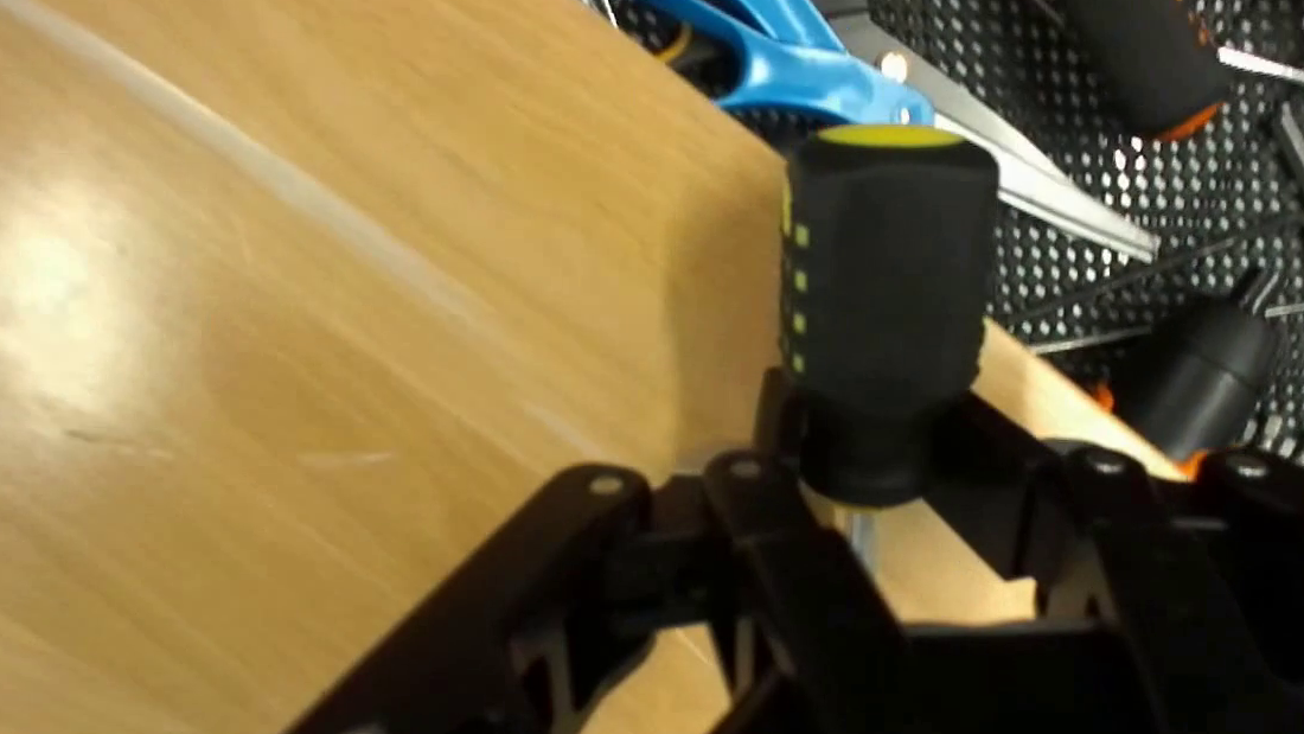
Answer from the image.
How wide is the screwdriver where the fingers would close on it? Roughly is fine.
32 mm
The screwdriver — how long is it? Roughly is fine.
63 mm
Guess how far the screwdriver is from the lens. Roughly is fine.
134 mm
